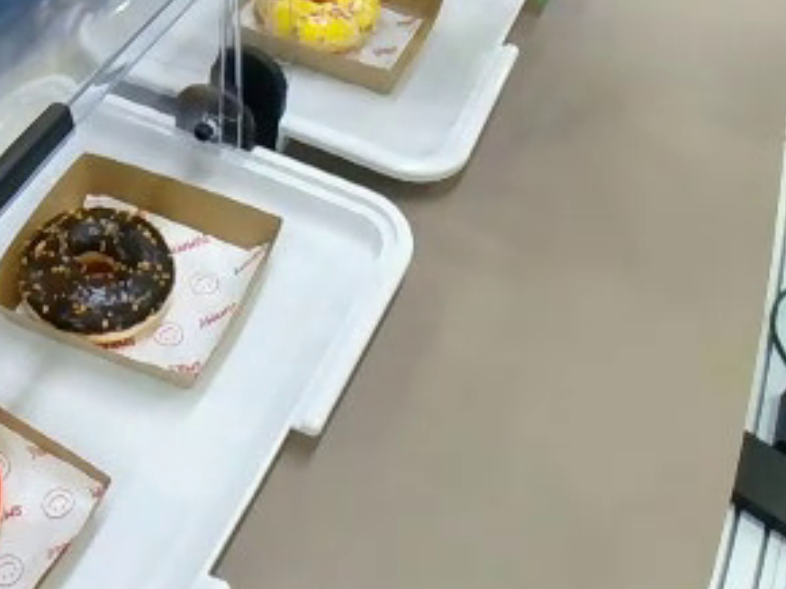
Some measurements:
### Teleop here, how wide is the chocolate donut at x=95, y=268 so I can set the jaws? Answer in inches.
3.5

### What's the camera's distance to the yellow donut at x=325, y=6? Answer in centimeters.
71.9

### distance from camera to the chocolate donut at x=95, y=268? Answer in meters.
0.573

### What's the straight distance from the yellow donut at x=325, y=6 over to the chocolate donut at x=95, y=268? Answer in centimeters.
30.2

